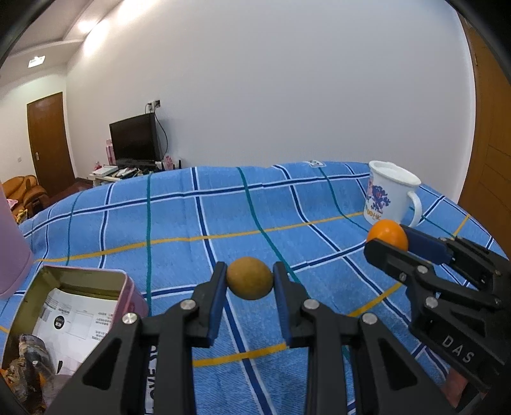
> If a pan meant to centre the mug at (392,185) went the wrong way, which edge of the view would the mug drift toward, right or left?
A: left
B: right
B
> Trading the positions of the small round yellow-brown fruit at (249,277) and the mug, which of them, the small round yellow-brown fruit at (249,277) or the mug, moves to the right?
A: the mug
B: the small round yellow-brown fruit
B
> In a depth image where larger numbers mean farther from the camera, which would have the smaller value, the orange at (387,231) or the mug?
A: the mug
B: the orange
B
